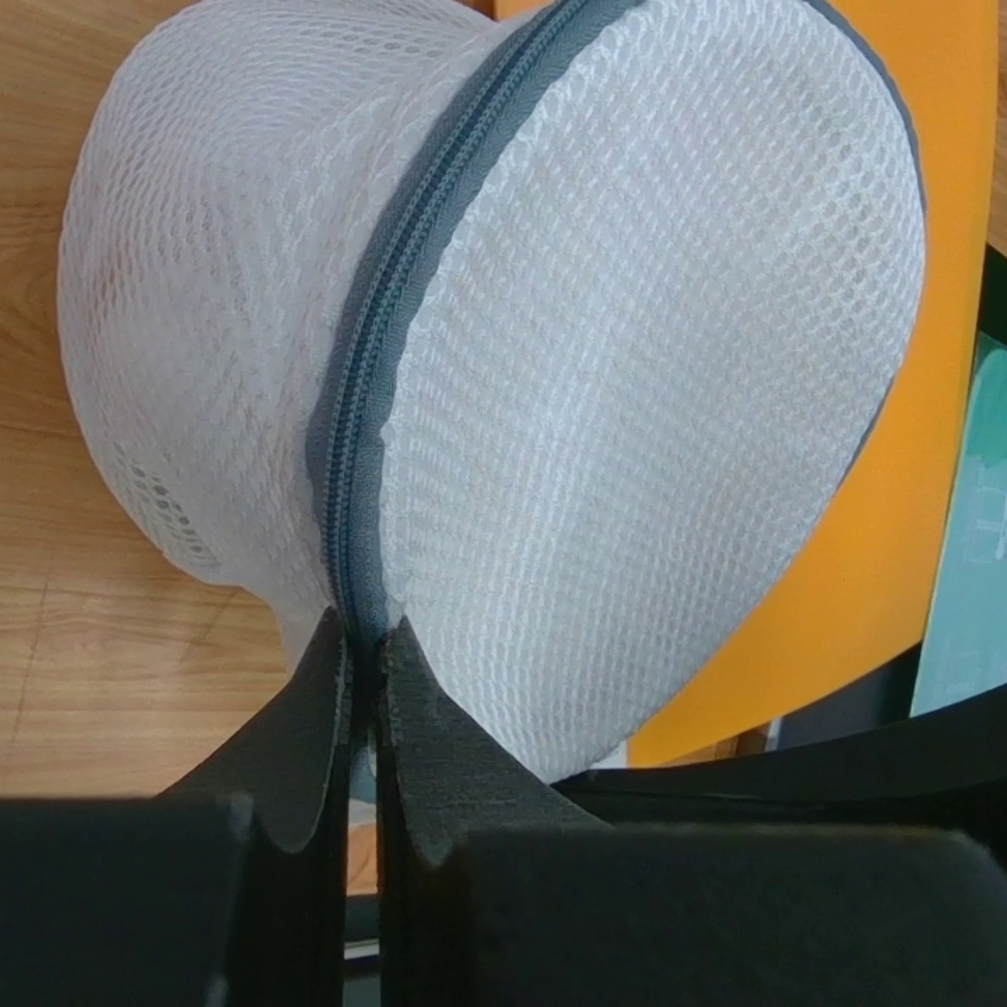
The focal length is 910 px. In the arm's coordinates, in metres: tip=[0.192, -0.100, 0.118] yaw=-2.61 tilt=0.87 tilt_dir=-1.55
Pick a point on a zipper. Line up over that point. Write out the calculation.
Zipper: at (369, 420)
Spot straight below the gripper: (162, 526)
Offset right in the picture ≈ -0.012 m (measured in the arm's xy plane; from this camera angle, the point appears right of the landing spot)
Offset up in the picture ≈ 0.035 m
Picture right, in the arm's axes = (cos(yaw), sin(yaw)) = (cos(-2.61), sin(-2.61)) = (-0.862, -0.507)
Picture up, in the arm's axes = (-sin(yaw), cos(yaw)) = (0.507, -0.862)
Move = offset right × picture right + offset up × picture up = -0.012 × (-0.862, -0.507) + 0.035 × (0.507, -0.862) = (0.028, -0.024) m
Target = tip + move = (0.192, -0.100) + (0.028, -0.024) = (0.220, -0.124) m
Distance to move = √(0.028² + (-0.024)²) = 0.037 m
Lined up to begin with (within 0.02 m)? 0.037 ≥ 0.02, so no
